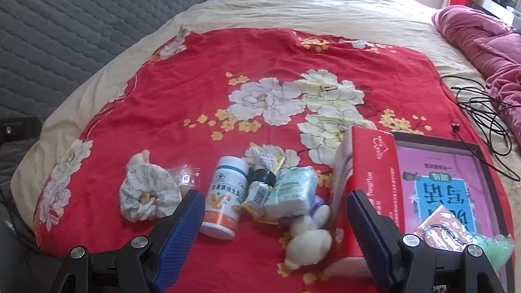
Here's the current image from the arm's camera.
From the camera, how far is the red floral blanket at (x=285, y=90) in centimeters? Answer: 51.2
Give me the width of the white bottle at (x=225, y=196), please. Use centimeters. Answer: 4.5
Please report the distance between the lens and the white bottle at (x=225, y=196). Use centimeters. Answer: 28.4
Estimate the distance between the camera and the red box at (x=366, y=156). Use centimeters. Answer: 27.1
